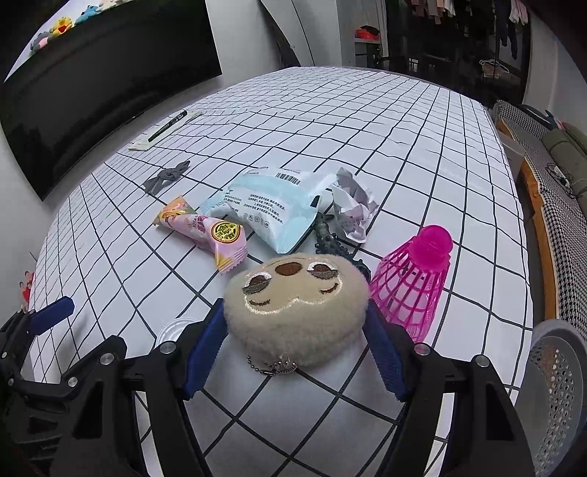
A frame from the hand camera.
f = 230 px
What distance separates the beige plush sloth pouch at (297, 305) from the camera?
0.097 meters
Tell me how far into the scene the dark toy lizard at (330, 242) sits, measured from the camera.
0.153 meters
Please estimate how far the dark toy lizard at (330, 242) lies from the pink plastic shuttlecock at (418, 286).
0.075 meters
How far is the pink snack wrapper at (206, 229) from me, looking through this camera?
0.145 meters
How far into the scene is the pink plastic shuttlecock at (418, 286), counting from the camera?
0.088 meters
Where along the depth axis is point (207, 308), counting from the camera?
0.147 meters
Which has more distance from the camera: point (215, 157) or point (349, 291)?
point (215, 157)
